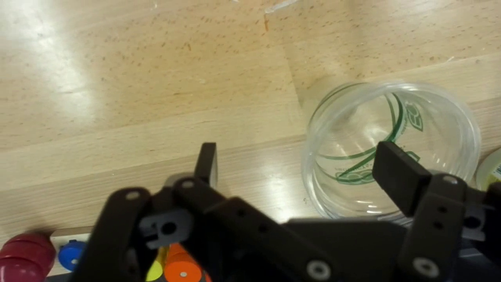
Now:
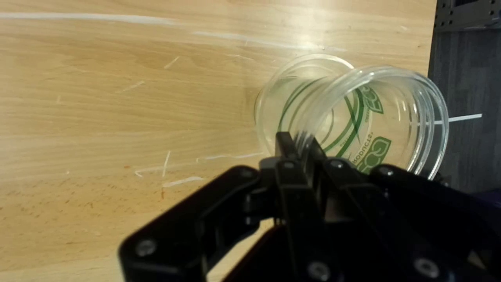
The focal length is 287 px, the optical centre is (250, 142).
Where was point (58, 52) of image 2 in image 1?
out of view
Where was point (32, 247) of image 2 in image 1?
[143, 100]
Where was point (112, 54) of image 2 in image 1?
out of view
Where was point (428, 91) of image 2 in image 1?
moved
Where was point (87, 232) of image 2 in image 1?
[191, 80]
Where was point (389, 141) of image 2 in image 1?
moved
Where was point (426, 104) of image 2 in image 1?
moved
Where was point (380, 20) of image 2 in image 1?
out of view
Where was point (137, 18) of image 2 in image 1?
out of view
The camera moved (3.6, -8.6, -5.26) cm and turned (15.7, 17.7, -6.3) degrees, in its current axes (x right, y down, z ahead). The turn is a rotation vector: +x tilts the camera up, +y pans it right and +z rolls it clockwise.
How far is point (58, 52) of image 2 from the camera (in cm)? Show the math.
In image 1: out of view, so can't triangulate
Estimated depth ≈ 25.7 cm
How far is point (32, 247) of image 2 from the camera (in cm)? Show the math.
In image 1: (143, 100)
Lens distortion: small
With the camera's turn undone = (143, 100) rotated by (-15.7, -17.7, 6.3) degrees = (28, 160)
Shift in y = 160 - 247 = -87 px
Pixels from centre = 160 - 142 = 18 px
Depth = (focal length · move down - pixels from centre · move ahead) / shift = (287 · (-8.6) - 18 · (-5.26)) / (-87) = (-2468.2 - (-94.68)) / (-87) = -2373.52 / (-87) = 27.3 cm
